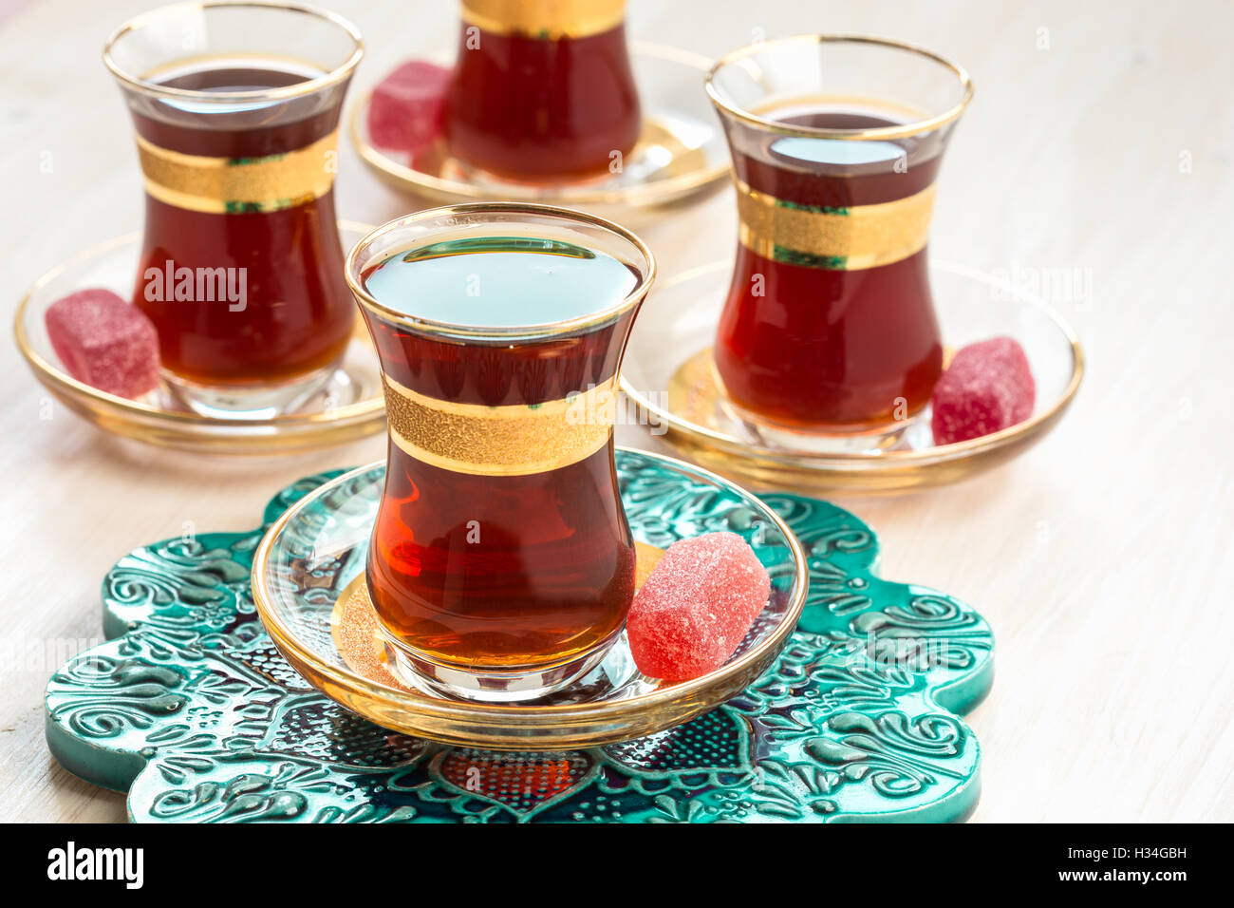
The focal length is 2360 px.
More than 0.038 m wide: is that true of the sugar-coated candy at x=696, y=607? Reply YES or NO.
NO
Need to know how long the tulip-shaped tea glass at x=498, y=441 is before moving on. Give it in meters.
0.096 m
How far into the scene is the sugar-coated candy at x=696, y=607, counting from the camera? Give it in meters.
0.462 m
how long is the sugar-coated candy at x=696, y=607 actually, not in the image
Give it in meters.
0.033 m
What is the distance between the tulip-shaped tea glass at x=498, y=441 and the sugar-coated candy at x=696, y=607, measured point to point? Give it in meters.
0.052 m
